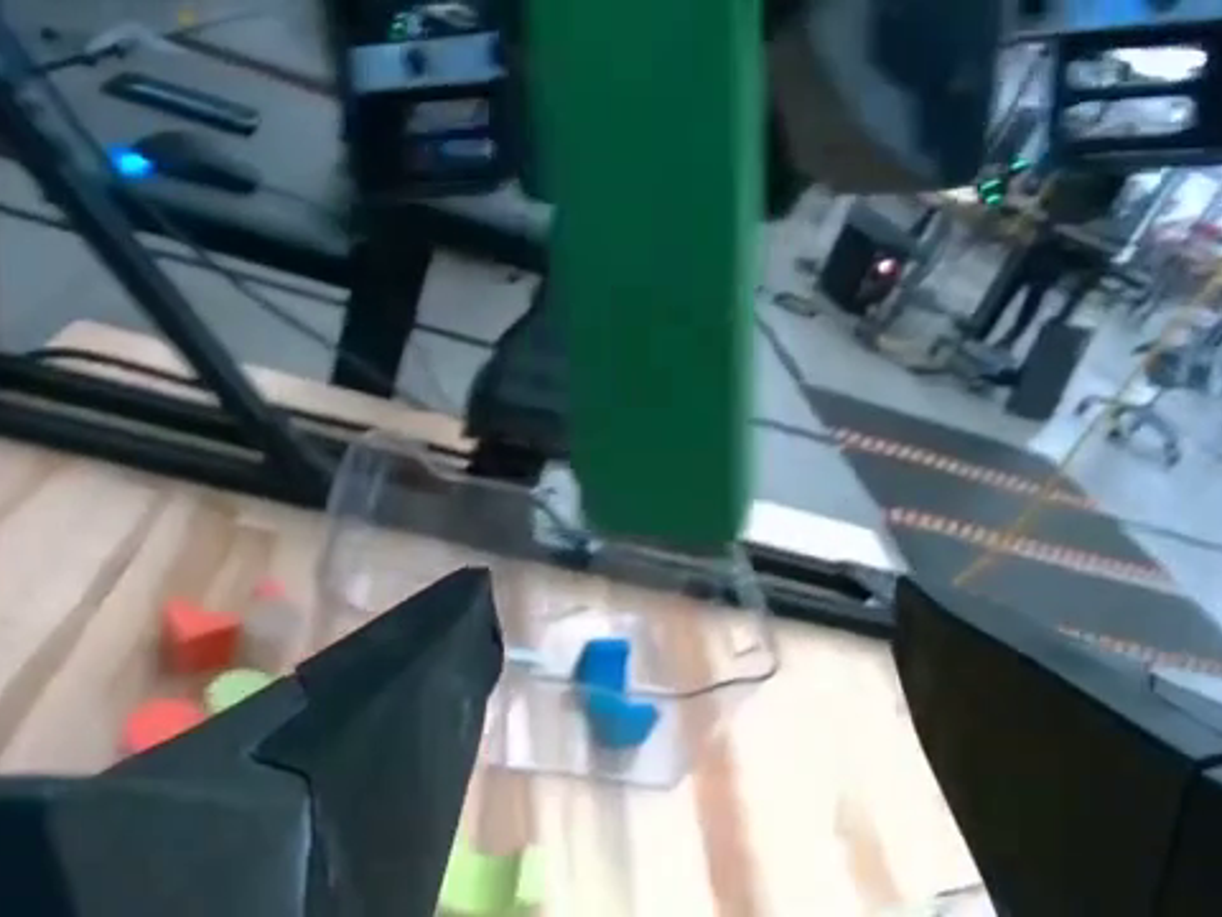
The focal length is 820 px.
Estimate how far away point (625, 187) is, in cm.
9.3
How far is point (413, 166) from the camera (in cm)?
18.9
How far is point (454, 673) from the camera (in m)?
0.086
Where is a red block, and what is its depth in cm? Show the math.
Location: (199, 632)
Endpoints: (164, 632), (234, 646)
Size in the image = sqrt((234 - 164)^2 + (646 - 632)^2) = 71 px
Physical size ≈ 3.6 cm
Depth = focal length * physical size / size in the image = 820 * 3.6 / 71 = 41.6 cm
